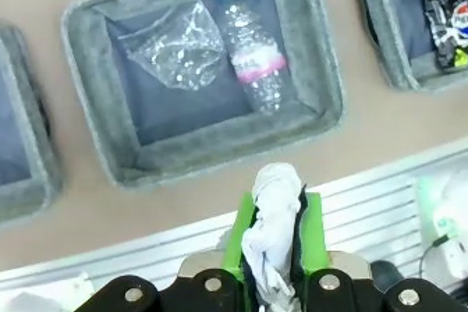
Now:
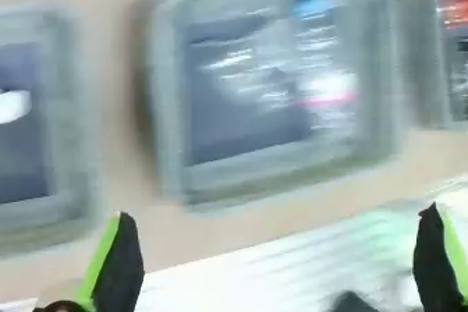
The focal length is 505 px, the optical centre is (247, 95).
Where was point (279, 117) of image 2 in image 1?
[221, 93]
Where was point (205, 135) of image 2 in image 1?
[153, 117]
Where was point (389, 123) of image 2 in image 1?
[330, 88]
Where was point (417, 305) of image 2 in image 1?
[458, 276]
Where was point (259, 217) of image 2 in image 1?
[222, 189]
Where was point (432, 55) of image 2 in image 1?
[380, 11]
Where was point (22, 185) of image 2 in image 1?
[7, 172]
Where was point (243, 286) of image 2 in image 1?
hidden
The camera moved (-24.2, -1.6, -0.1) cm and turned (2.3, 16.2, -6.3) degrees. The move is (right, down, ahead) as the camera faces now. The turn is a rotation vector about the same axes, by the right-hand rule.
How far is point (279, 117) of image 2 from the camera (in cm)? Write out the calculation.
Same point in image 1: (221, 93)
Lens distortion: small
With the camera's turn undone = (221, 93) rotated by (-2.3, -16.2, 6.3) degrees = (71, 103)
Parallax in x = 71 − 279 = -208 px
Pixels from centre = 71 − 247 = -176 px
Depth = (focal length × move right − pixels from centre × move ahead) / parallax = (505 × (-24.2) − (-176) × (-0.1)) / (-208) = (-12221 − 17.6) / (-208) = -12238.6 / (-208) = 58.8 cm
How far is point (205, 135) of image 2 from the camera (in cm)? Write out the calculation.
Same point in image 1: (153, 117)
Lens distortion: small
With the camera's turn undone = (153, 117) rotated by (-2.3, -16.2, 6.3) degrees = (-11, 121)
Parallax in x = -11 − 205 = -216 px
Pixels from centre = -11 − 247 = -258 px
Depth = (focal length × move right − pixels from centre × move ahead) / parallax = (505 × (-24.2) − (-258) × (-0.1)) / (-216) = (-12221 − 25.8) / (-216) = -12246.8 / (-216) = 56.7 cm
